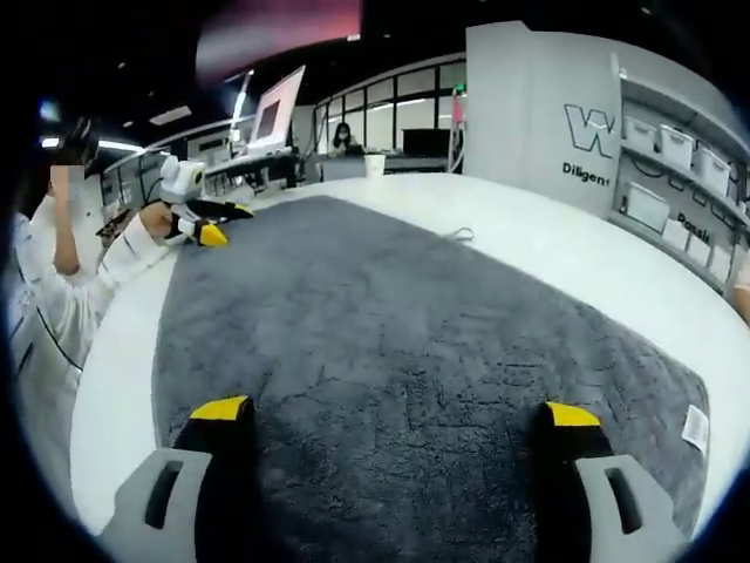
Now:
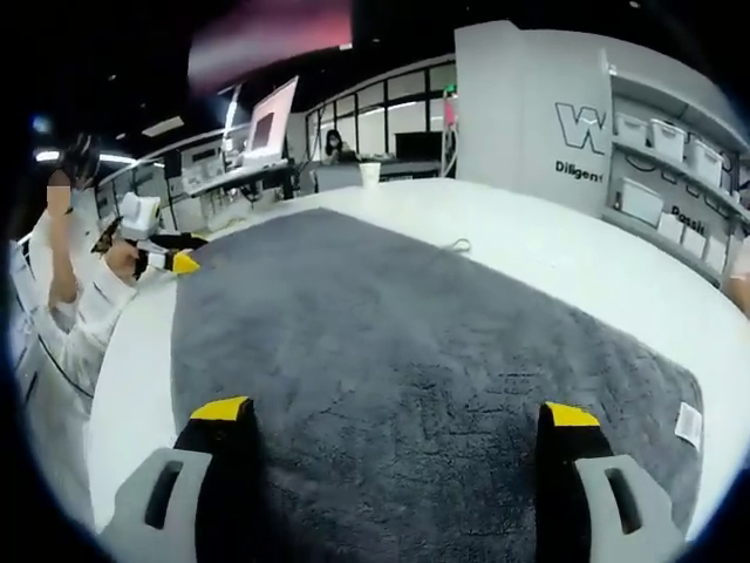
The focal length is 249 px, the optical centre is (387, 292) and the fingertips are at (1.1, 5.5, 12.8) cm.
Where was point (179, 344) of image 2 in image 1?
[167, 322]
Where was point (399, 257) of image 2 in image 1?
[398, 243]
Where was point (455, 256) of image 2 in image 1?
[456, 244]
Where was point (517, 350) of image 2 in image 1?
[516, 340]
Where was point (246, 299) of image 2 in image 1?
[238, 278]
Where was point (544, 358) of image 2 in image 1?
[545, 349]
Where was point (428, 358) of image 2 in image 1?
[419, 344]
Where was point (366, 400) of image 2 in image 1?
[347, 385]
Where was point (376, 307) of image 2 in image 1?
[368, 291]
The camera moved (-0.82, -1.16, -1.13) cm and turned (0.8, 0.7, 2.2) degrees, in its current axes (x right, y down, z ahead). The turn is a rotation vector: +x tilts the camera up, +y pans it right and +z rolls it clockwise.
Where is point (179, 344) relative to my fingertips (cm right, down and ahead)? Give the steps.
Same point in image 1: (167, 322)
Lens distortion: too large to triangulate
Estimated depth ≈ 17.0 cm
Right of the camera ≈ -19.8 cm
Down from the camera ≈ 5.0 cm
Offset = (right, down, depth) − fingertips = (-19.8, 5.0, 17.0) − (1.1, 5.5, 12.8) = (-20.9, -0.5, 4.2) cm
Is that point where the fingertips would close? no
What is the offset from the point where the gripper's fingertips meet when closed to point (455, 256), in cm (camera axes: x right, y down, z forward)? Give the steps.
Same point in image 1: (456, 244)
Lens distortion: small
With the camera's turn undone = (456, 244) rotated by (-0.8, -0.7, -2.2) degrees = (451, 245)
Parallax in y = 245 − 256 = -11 px
Pixels from centre = 245 − 292 = -47 px
Depth = (focal length × move down − pixels from centre × move ahead) / parallax = (249 × (-1.16) − (-47) × (-1.13)) / (-11) = (-288.84 − 53.11) / (-11) = -341.95 / (-11) = 31.1 cm
Right of the camera ≈ 8.7 cm
Down from the camera ≈ -4.6 cm
Offset = (right, down, depth) − fingertips = (8.7, -4.6, 31.1) − (1.1, 5.5, 12.8) = (7.6, -10.1, 18.3) cm
Is that point where the fingertips would close? no
